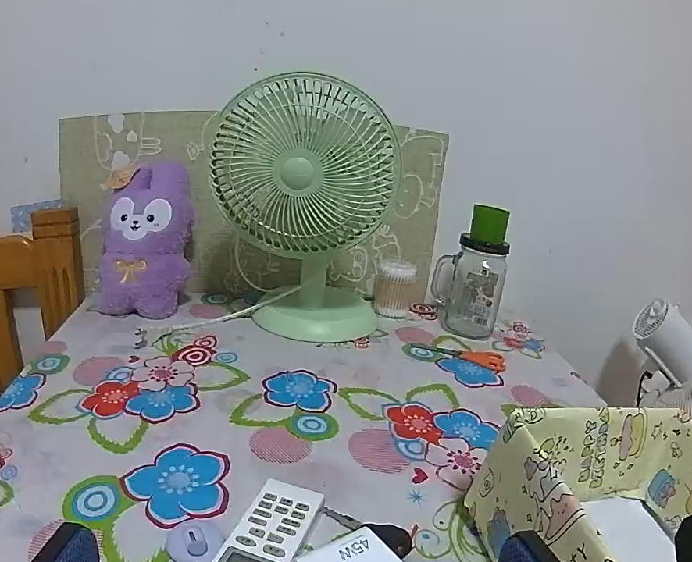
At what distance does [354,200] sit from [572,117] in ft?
1.629

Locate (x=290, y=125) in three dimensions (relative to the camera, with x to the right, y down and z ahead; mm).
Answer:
(-54, -167, 490)

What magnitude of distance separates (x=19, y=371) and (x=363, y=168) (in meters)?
0.662

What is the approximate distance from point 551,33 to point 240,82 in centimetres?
52.1

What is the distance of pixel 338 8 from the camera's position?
64.7 centimetres

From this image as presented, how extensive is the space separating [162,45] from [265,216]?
0.351 meters

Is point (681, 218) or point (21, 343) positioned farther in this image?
point (681, 218)

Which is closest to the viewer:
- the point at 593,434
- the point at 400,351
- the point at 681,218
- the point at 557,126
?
the point at 593,434

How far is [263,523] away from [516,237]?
0.671 meters

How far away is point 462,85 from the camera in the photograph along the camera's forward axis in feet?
2.324

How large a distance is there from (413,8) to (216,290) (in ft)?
1.804

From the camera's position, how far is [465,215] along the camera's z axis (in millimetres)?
774

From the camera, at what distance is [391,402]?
47.8 centimetres

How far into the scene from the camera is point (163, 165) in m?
0.654

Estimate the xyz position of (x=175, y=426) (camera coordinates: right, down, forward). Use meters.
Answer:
(-0.151, 0.126, 0.393)

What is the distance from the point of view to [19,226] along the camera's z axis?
25.31 inches

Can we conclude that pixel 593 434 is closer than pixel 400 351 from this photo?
Yes

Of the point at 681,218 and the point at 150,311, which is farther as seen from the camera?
the point at 681,218

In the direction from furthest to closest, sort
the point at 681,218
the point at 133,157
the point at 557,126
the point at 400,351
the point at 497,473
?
the point at 681,218
the point at 557,126
the point at 133,157
the point at 400,351
the point at 497,473

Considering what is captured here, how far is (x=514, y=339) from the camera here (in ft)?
2.292

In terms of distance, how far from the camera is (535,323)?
2.799 ft

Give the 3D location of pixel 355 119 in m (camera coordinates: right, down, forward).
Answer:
(0.013, -0.174, 0.492)

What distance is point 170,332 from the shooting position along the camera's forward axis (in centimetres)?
58.2
